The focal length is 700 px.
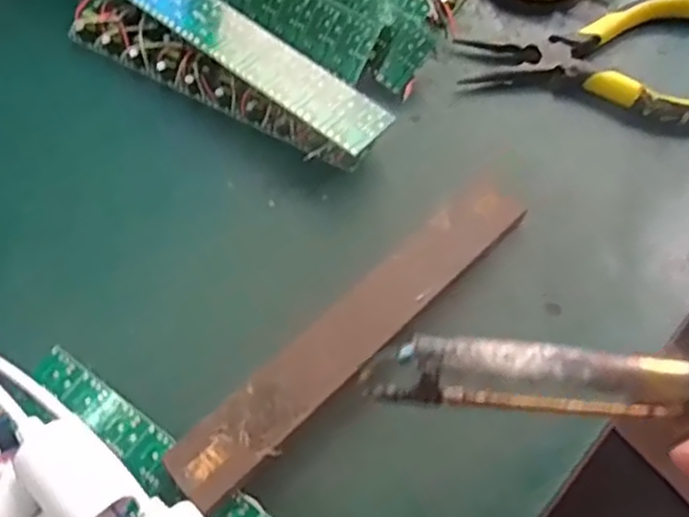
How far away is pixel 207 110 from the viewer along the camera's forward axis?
39.7 centimetres

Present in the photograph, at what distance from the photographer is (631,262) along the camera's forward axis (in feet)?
1.204

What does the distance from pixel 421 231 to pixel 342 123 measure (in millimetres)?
69

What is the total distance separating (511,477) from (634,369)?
0.406ft

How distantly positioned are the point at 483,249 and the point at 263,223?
113mm

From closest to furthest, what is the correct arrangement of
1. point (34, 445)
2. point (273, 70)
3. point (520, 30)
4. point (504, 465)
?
point (34, 445) < point (504, 465) < point (273, 70) < point (520, 30)

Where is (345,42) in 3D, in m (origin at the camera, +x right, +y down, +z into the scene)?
(0.001, -0.121, 0.384)

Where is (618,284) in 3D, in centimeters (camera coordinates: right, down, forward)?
(13.4, 1.2, 36.1)

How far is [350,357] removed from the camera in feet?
1.065

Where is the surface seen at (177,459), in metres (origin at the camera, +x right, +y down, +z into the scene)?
(-0.070, 0.083, 0.298)

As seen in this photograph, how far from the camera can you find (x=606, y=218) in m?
0.373

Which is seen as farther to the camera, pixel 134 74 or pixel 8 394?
pixel 134 74

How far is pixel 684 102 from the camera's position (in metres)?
0.388

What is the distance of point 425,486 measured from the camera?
1.097ft

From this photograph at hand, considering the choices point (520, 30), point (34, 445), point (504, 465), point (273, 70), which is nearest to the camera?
point (34, 445)

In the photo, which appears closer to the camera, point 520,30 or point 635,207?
point 635,207

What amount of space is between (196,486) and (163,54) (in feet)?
0.789

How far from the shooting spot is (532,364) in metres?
0.230

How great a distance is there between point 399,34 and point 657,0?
15.3 cm

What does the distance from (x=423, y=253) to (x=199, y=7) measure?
194mm

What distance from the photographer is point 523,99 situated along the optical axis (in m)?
0.397

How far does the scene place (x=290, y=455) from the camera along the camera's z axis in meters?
0.334

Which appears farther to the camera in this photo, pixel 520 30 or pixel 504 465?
pixel 520 30
